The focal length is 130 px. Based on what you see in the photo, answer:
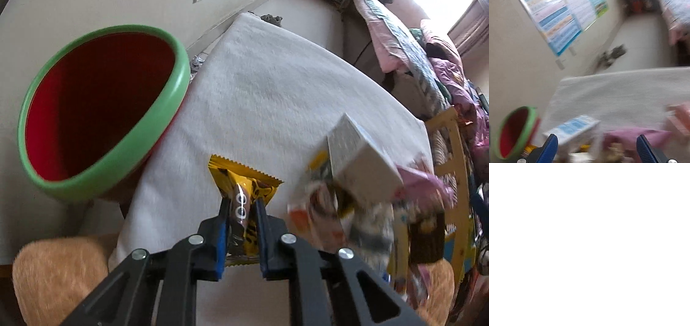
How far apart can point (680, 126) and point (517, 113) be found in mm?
572

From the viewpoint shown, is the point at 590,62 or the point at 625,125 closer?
the point at 625,125

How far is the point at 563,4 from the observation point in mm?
891

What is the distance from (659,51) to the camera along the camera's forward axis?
1.104m

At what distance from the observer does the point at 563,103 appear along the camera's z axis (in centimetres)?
40.5

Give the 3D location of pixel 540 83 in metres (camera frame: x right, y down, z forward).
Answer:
(-0.302, 0.002, 0.754)

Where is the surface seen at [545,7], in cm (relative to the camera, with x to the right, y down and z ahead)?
(-30.5, -52.8, 75.5)

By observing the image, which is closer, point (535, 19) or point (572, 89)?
point (572, 89)

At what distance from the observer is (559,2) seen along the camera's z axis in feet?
2.799

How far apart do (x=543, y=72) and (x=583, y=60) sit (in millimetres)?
432

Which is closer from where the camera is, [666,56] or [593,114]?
[593,114]

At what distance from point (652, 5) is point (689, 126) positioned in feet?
8.353

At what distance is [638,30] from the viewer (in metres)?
1.578

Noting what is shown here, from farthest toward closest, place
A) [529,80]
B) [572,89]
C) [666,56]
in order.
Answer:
1. [666,56]
2. [529,80]
3. [572,89]

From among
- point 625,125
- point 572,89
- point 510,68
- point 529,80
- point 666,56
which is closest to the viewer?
point 625,125

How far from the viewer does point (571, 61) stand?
0.999 m

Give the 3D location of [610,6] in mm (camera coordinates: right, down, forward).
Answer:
(271, -1105, 1612)

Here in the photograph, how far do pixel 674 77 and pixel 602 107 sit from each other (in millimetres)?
216

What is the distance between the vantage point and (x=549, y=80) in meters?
0.815

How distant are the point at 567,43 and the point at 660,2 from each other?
130.5 cm

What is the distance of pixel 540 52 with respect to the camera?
75.4 centimetres

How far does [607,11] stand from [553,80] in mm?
1281

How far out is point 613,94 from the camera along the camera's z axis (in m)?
0.345
